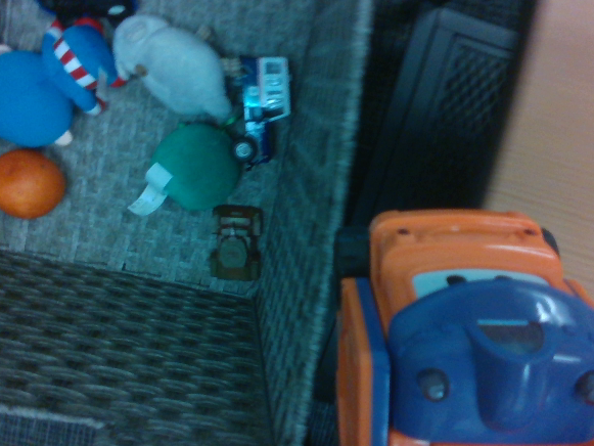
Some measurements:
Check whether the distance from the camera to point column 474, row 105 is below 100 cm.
yes
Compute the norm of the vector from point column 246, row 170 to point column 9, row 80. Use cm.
23 cm
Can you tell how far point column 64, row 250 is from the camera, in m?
0.65 m
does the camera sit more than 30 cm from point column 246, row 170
yes
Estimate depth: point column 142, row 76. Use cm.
57 cm
